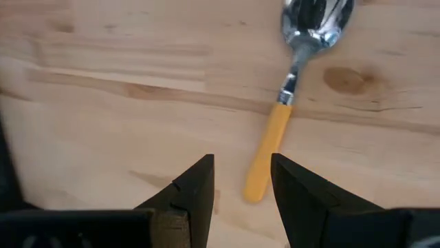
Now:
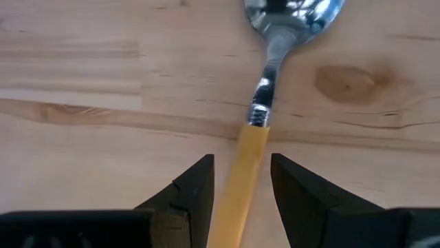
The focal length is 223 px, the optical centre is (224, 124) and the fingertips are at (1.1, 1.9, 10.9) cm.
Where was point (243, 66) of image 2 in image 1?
[277, 64]
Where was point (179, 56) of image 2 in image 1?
[235, 55]
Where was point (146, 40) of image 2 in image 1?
[212, 45]
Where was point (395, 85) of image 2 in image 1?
[377, 83]
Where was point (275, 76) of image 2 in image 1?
[297, 73]
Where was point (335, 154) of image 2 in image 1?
[334, 128]
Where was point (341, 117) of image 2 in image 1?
[340, 102]
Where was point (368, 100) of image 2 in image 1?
[359, 91]
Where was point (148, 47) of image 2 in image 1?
[214, 49]
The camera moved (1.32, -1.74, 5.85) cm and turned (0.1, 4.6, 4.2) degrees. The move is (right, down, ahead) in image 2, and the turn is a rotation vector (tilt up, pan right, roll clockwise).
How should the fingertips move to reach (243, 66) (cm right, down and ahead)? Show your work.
Same point in image 1: (277, 64)
Lens distortion: small
With the camera's turn undone = (277, 64) rotated by (-0.1, -4.6, -4.2) degrees = (254, 62)
Shift in x = 254 - 243 = 11 px
Pixels from centre = 254 - 224 = 30 px
Depth = (focal length · move right - pixels from centre · move ahead) / shift = (223 · 1.32 - 30 · 5.85) / 11 = (294.36 - 175.5) / 11 = 118.86 / 11 = 10.8 cm
Right of the camera = (x - centre x) · depth / focal length = (243 - 224) · 10.8 / 223 = 0.9 cm
Down from the camera = (y - centre y) · depth / focal length = (66 - 124) · 10.8 / 223 = -2.8 cm
From the fingertips = (right, down, depth) - fingertips = (0.9, -2.8, 10.8) - (1.1, 1.9, 10.9) = (-0.2, -4.7, -0.1) cm
Would closing now pinch that exact spot? no
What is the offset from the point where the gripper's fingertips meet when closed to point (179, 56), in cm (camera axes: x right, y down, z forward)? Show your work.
Same point in image 1: (235, 55)
Lens distortion: small
With the camera's turn undone = (235, 55) rotated by (-0.1, -4.6, -4.2) degrees = (212, 55)
Shift in x = 212 - 179 = 33 px
Pixels from centre = 212 - 224 = -12 px
Depth = (focal length · move right - pixels from centre · move ahead) / shift = (223 · 1.32 - (-12) · 5.85) / 33 = (294.36 - (-70.2)) / 33 = 364.56 / 33 = 11.0 cm
Right of the camera = (x - centre x) · depth / focal length = (179 - 224) · 11.0 / 223 = -2.2 cm
Down from the camera = (y - centre y) · depth / focal length = (56 - 124) · 11.0 / 223 = -3.4 cm
From the fingertips = (right, down, depth) - fingertips = (-2.2, -3.4, 11.0) - (1.1, 1.9, 10.9) = (-3.3, -5.3, 0.1) cm
Would closing now pinch that exact spot? no
